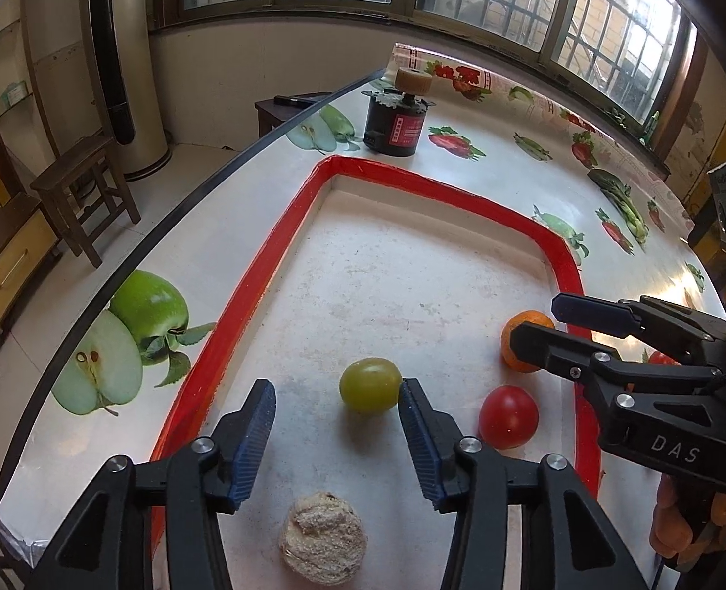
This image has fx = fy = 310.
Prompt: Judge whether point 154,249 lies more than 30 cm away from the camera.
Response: no

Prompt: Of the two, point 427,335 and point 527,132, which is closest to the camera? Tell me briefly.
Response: In the comparison between point 427,335 and point 527,132, the closer to the camera is point 427,335.

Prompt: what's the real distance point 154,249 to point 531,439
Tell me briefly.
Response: Measured point to point, point 154,249 and point 531,439 are 24.5 cm apart.

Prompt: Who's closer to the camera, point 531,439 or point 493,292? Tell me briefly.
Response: In the comparison between point 531,439 and point 493,292, the closer to the camera is point 531,439.

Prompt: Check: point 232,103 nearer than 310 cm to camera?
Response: yes

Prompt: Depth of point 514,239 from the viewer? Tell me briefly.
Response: From the lens, point 514,239 is about 22.8 cm away.

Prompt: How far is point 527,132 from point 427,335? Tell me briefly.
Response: From point 527,132 to point 427,335 it is 51.5 cm.

